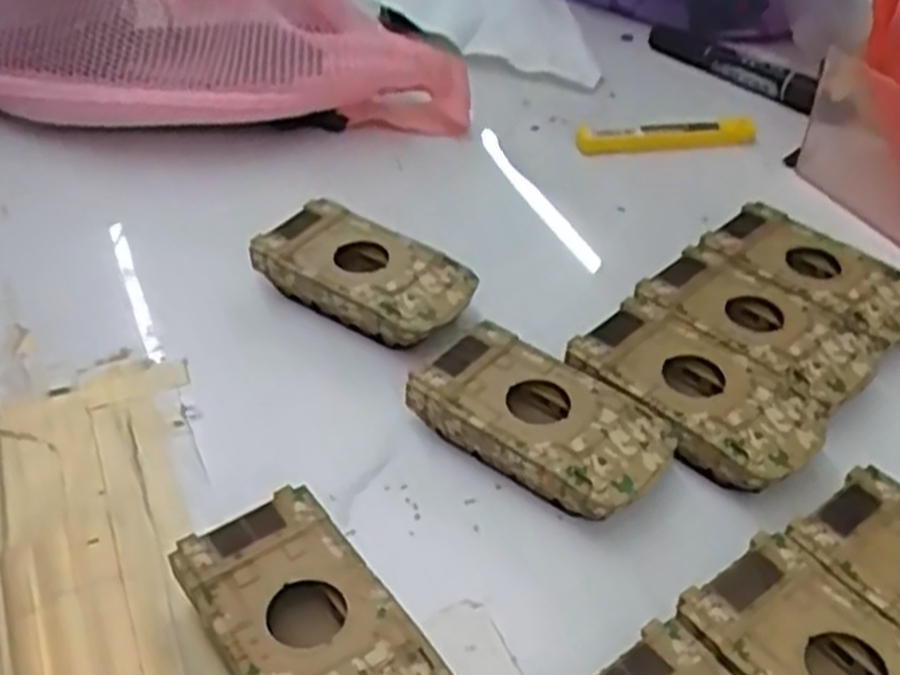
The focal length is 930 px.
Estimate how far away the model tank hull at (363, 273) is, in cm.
41.7
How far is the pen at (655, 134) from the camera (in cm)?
53.0
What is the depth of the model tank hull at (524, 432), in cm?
35.6
